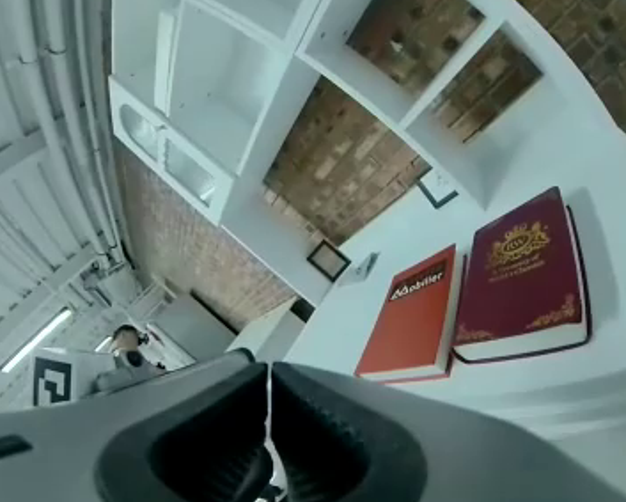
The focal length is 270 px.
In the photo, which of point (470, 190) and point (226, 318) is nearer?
point (470, 190)

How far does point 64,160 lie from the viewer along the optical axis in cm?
130.0

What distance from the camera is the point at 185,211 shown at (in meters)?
1.738

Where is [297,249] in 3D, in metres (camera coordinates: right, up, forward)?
(-0.067, 0.007, 1.133)

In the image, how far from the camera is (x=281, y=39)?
0.444 metres

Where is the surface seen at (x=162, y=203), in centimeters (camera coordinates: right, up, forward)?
(-114.7, 36.4, 183.2)

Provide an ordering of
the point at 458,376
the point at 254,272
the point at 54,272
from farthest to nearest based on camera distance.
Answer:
the point at 54,272
the point at 254,272
the point at 458,376

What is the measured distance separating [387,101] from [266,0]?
0.446 meters

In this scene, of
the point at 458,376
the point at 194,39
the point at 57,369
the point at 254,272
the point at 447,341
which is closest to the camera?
the point at 57,369

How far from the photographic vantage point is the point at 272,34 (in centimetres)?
44.2

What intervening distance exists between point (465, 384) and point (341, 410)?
312 mm

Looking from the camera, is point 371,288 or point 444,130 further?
point 371,288

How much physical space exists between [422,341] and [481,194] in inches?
13.76

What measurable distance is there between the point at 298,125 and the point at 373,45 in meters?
0.376

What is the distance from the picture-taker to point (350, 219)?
109.7cm

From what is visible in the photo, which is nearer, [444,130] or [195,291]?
[444,130]

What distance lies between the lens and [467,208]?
0.606 m

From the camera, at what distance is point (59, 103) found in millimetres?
1196

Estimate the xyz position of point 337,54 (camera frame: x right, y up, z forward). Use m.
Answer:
(0.067, 0.440, 0.522)

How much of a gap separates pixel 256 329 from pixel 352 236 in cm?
122.6

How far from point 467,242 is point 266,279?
1.430m

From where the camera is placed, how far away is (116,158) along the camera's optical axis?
1768 millimetres

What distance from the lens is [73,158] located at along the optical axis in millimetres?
1473
